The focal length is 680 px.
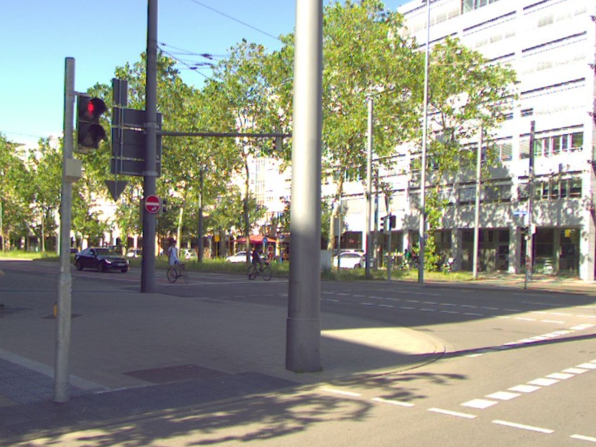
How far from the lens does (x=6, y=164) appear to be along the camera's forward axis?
226 feet

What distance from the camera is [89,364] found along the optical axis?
28.2ft

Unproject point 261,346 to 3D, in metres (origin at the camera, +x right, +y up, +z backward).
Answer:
(-0.61, -1.94, -11.11)

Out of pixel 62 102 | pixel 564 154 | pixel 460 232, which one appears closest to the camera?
pixel 62 102

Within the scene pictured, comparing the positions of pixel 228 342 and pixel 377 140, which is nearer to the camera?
pixel 228 342

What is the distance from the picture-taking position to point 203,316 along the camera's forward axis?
15094 millimetres

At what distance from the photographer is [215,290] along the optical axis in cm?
2494

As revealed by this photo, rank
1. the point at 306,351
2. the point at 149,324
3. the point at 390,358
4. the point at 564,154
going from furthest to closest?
the point at 564,154 → the point at 149,324 → the point at 390,358 → the point at 306,351

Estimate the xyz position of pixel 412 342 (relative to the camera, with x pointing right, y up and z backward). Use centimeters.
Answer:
(200, -208, -1275)

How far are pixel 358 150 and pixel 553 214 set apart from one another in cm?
1701

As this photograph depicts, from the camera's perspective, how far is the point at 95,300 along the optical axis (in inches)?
685

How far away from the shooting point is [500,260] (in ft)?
208

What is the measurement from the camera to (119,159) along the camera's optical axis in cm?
2334

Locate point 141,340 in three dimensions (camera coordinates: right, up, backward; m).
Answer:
(-2.57, -1.85, -10.96)

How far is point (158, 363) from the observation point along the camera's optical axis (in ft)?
29.7

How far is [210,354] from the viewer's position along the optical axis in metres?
10.1

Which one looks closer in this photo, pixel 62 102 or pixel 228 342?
pixel 62 102

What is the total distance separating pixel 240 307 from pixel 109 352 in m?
8.88

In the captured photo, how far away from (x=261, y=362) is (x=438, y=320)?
27.5 feet

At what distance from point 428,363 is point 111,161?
15616mm

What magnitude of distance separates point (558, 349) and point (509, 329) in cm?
341

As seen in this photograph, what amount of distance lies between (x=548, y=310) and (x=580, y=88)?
127 ft

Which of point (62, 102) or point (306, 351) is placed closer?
point (62, 102)
